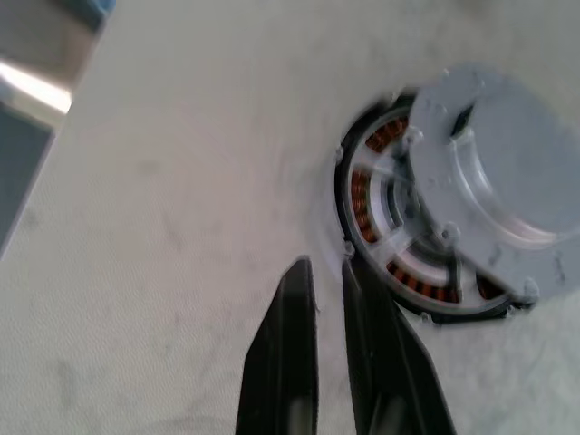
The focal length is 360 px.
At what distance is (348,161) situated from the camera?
133mm

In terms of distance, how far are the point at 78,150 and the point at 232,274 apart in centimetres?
7.7

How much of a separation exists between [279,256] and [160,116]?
3.03 inches

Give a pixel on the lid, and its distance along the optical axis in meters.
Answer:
(489, 163), 0.117 meters

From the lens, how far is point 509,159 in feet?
0.389

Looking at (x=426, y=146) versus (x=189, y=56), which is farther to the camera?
(x=189, y=56)

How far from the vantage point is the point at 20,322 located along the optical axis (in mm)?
118

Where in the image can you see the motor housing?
(399, 264)

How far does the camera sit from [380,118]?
13.2 cm

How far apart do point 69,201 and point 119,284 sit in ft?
0.120

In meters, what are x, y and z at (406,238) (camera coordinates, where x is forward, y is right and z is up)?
(0.122, 0.041, -0.007)

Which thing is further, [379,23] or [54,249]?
[379,23]

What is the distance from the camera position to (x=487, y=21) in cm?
21.6

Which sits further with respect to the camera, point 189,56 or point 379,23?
point 379,23

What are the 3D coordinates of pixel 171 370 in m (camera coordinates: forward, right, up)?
(0.125, -0.040, -0.053)

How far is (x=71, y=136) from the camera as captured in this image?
0.140 metres

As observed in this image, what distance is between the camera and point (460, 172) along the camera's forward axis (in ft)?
0.398

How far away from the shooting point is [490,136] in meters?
0.120
